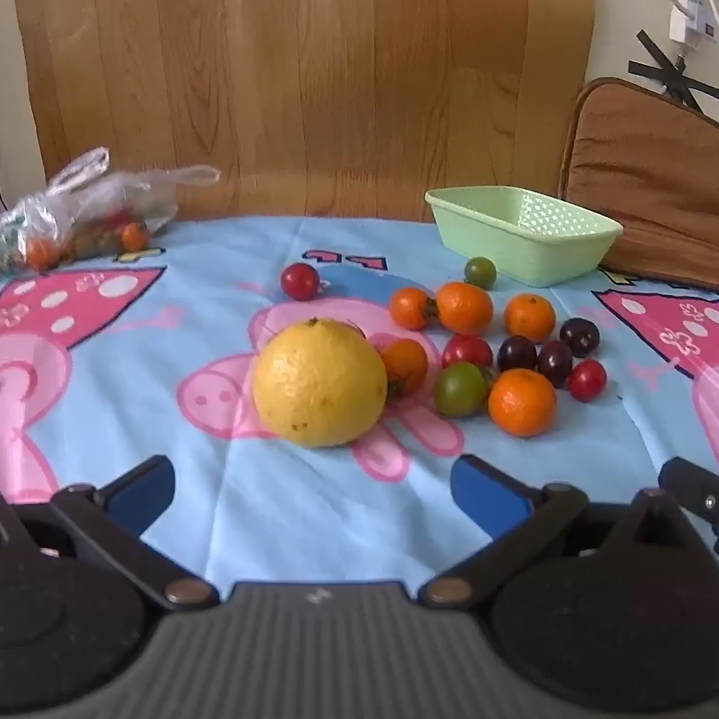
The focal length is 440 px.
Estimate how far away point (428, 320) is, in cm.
29.3
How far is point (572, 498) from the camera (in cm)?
8.4
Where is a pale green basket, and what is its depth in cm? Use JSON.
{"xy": [542, 240], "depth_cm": 31.5}
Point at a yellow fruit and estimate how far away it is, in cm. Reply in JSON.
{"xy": [319, 378], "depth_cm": 19.2}
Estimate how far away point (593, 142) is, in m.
0.437
